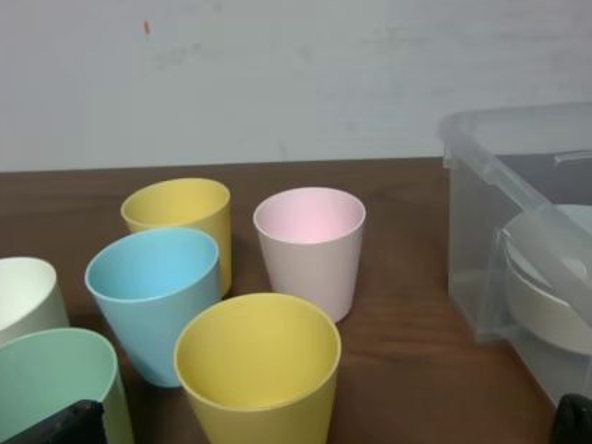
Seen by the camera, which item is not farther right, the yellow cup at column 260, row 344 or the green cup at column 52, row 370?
The green cup.

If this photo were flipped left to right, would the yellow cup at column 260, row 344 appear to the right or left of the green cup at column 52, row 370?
Left.

